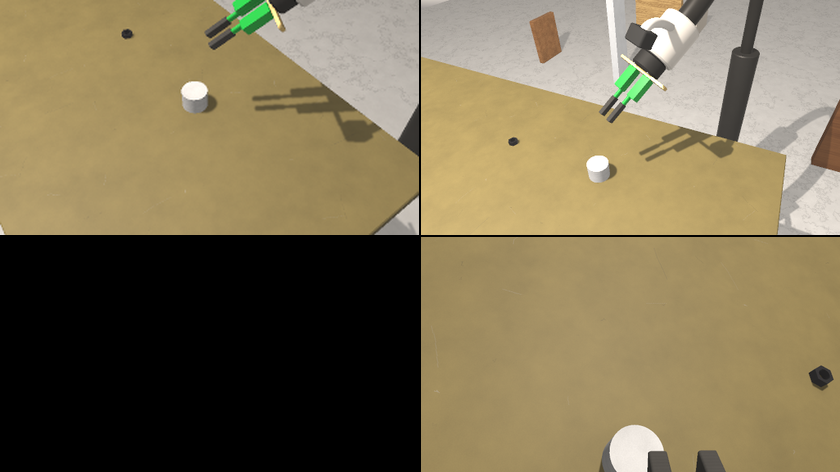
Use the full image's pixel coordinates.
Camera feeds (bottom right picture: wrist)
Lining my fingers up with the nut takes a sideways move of 21cm to the right.
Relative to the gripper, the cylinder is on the left.
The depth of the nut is 37cm.
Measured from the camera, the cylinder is 26cm away.
